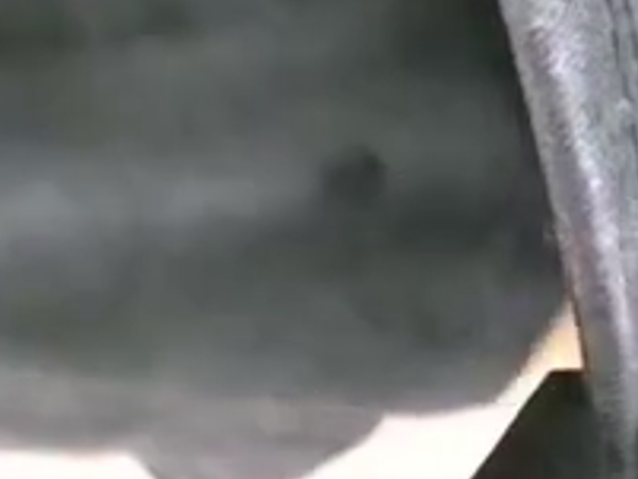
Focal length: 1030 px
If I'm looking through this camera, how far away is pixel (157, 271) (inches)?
approx. 7.0 in
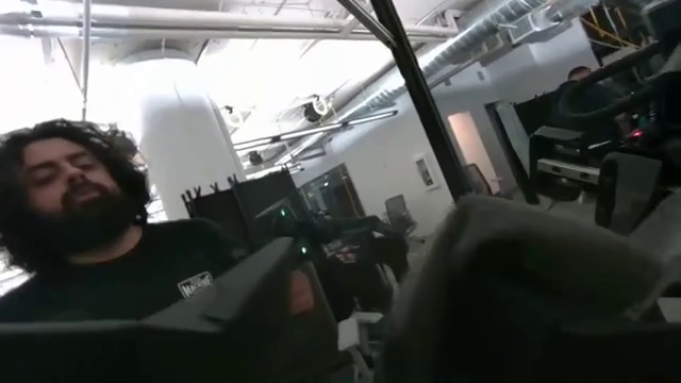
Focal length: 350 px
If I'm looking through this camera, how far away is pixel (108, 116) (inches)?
approx. 102.8 in
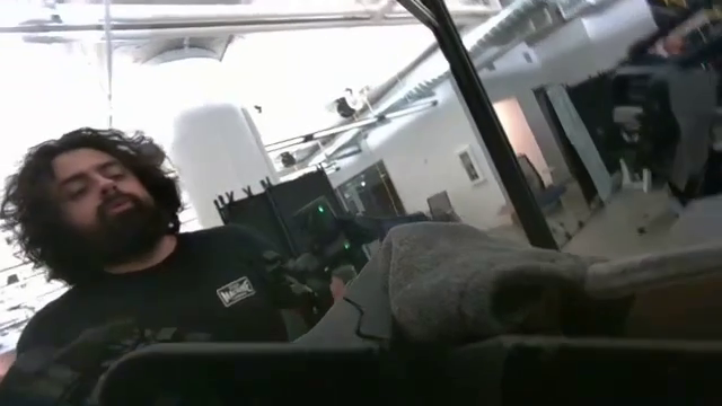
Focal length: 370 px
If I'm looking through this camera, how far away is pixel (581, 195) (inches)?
approx. 188.3 in
